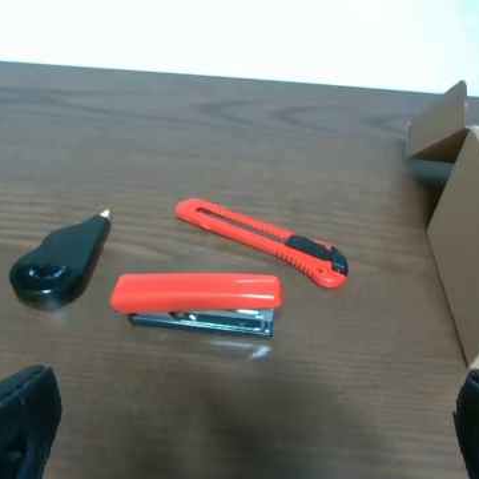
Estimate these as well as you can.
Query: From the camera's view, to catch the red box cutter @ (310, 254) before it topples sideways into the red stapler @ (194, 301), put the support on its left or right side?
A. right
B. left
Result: B. left
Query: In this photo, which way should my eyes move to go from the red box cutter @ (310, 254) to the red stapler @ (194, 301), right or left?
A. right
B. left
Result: B. left
